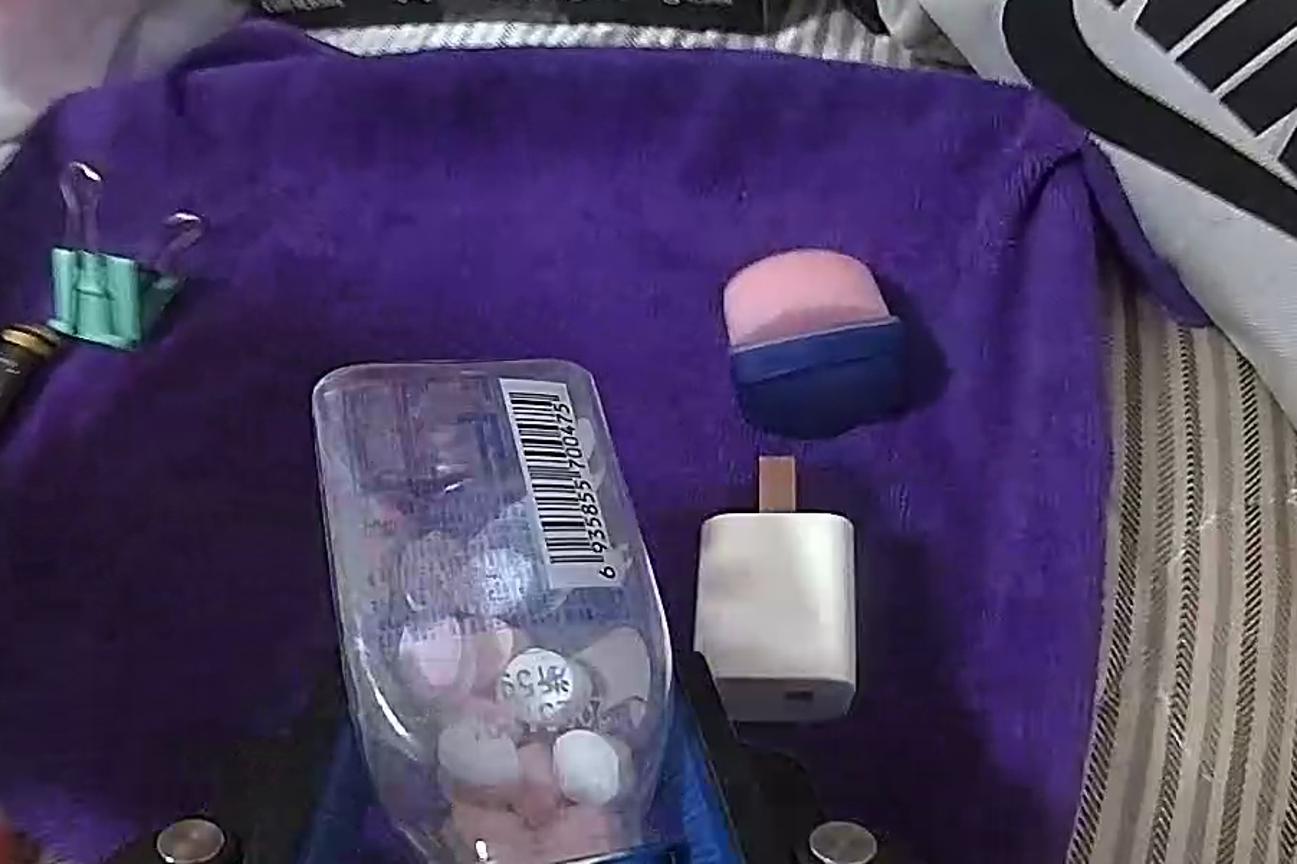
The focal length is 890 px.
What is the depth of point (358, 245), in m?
0.24
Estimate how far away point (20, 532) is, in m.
0.21
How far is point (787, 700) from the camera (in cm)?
13.2
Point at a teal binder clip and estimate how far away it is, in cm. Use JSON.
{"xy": [110, 299], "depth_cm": 23.5}
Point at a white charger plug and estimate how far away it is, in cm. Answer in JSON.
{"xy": [772, 572], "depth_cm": 13.3}
